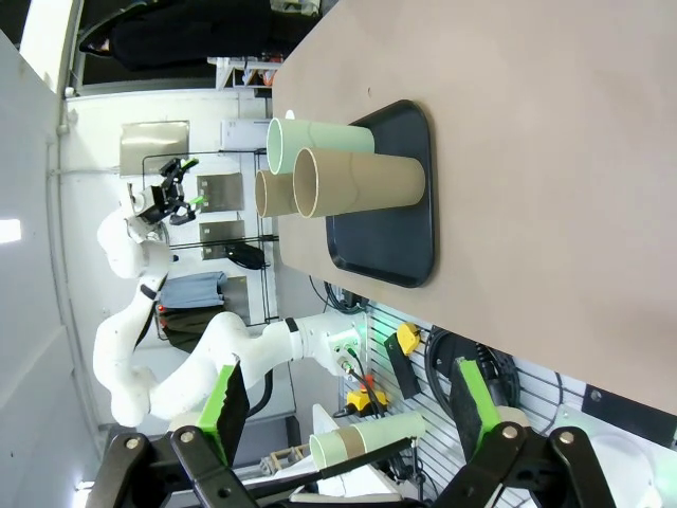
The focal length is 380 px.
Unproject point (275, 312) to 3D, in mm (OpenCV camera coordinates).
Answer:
(-795, 582, 4530)

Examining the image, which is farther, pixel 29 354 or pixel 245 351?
pixel 29 354

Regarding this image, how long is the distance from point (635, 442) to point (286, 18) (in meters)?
2.632

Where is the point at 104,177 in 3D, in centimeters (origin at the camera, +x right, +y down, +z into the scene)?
(-266.0, -97.4, 363.9)

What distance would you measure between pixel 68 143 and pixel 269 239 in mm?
2680

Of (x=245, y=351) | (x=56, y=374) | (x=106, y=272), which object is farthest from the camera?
(x=106, y=272)

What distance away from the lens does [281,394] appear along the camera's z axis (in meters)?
4.579

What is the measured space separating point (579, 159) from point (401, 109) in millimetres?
284

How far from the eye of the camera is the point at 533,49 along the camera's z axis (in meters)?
0.304

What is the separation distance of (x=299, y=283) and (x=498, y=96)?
3.403 m

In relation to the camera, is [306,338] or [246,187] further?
[246,187]

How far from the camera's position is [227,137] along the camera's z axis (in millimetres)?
3958

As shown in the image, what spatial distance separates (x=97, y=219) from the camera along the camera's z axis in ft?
12.088

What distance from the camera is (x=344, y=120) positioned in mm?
692

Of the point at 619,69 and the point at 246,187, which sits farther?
the point at 246,187

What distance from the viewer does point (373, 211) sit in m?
0.629

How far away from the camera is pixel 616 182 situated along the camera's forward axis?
0.257 m

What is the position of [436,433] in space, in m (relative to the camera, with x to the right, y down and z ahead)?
(0.204, 0.364, 0.754)

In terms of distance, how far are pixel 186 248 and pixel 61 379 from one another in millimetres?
2049

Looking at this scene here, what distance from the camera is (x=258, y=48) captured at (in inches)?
83.93

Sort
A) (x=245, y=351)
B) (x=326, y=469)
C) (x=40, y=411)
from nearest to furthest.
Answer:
1. (x=326, y=469)
2. (x=245, y=351)
3. (x=40, y=411)

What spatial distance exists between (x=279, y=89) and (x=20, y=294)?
3.104m

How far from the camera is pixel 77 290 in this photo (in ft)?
12.188
